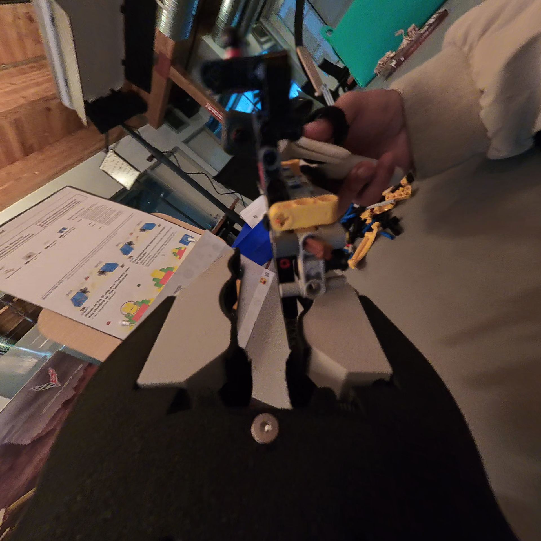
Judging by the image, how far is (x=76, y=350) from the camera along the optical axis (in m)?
0.384

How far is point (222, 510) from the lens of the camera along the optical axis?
3.9 centimetres

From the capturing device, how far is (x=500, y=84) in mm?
172

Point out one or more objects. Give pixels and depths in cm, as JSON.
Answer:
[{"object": "toy-brick assembly", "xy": [301, 210], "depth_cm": 8.1}, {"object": "printed instruction sheet", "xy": [88, 248], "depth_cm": 48.8}]

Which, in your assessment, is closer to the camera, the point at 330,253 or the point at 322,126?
the point at 330,253

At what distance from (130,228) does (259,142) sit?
54.4 centimetres

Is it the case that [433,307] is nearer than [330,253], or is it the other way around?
[330,253]

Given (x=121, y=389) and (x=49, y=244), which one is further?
(x=49, y=244)

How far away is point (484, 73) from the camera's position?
0.181 metres

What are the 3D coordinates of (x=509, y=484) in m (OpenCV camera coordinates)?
(0.119, 0.106, 0.113)

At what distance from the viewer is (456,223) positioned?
226 millimetres

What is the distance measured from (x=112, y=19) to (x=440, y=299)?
90.3cm

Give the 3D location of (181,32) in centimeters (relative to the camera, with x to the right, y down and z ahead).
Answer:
(-116.3, -309.4, 295.2)

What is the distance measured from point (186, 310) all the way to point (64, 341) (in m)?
0.450

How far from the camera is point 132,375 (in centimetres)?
6.4

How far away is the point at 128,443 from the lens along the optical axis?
1.87 inches

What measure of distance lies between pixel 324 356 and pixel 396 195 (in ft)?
1.058

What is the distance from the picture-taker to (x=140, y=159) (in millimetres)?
4233
